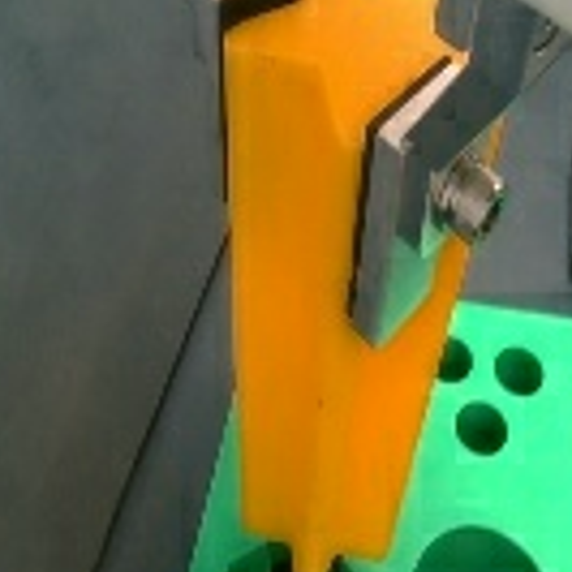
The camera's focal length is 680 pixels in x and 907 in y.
### Does pixel x=423, y=384 appear deeper in the image than pixel x=548, y=552?
[a] No
[b] Yes
[a] No

### Depth comparison between pixel x=83, y=40 and pixel x=247, y=238: which is farther?
[a] pixel x=83, y=40
[b] pixel x=247, y=238
[a] pixel x=83, y=40

### How long would a straight line from pixel x=144, y=518 to pixel x=423, y=384 be?
[a] 7.8in
[b] 24.6in
[c] 13.9in
[a] 7.8in

### From the camera, how far is pixel x=15, y=139?
[a] 26.6in
[b] 3.4in
[c] 13.4in
[d] 6.7in
[c] 13.4in

